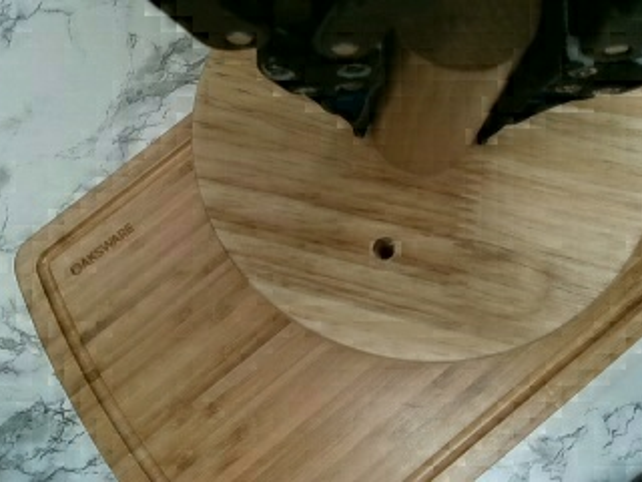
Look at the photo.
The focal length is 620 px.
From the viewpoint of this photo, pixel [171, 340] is 39 cm away.
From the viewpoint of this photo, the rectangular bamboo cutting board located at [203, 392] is 38 cm away.
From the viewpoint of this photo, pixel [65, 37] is 48 cm away.
